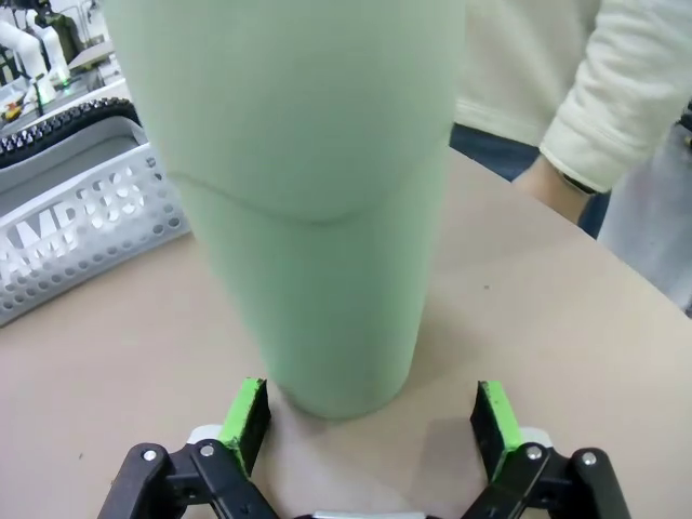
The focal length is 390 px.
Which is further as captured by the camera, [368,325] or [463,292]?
[463,292]

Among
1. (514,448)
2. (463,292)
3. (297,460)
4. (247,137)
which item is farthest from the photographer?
(463,292)

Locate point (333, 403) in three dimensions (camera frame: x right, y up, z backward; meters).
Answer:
(-0.002, -0.044, -0.126)

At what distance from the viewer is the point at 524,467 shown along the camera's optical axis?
8.4cm

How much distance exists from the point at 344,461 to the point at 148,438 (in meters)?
0.08

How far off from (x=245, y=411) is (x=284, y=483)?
0.111ft

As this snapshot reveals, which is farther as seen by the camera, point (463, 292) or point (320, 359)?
point (463, 292)

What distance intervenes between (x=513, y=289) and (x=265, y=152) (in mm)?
144

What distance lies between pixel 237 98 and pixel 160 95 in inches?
0.68

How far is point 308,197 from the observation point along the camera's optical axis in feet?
0.25

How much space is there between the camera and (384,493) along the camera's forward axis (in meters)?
0.11

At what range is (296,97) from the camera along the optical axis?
0.201ft

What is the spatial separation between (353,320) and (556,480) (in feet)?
0.23

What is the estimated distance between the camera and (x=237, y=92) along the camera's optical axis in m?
0.06

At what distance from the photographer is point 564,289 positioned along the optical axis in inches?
6.52

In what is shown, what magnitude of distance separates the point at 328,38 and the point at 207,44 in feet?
0.06

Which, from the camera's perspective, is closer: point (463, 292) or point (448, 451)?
point (448, 451)

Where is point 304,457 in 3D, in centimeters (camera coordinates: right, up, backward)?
(-1.2, -6.5, -12.7)

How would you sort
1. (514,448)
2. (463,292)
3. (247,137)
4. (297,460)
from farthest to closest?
(463,292) → (297,460) → (514,448) → (247,137)

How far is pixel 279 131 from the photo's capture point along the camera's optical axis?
0.215ft

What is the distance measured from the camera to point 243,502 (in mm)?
79

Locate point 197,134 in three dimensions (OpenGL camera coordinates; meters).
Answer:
(-0.027, 0.026, -0.068)

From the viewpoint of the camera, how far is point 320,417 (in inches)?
5.35
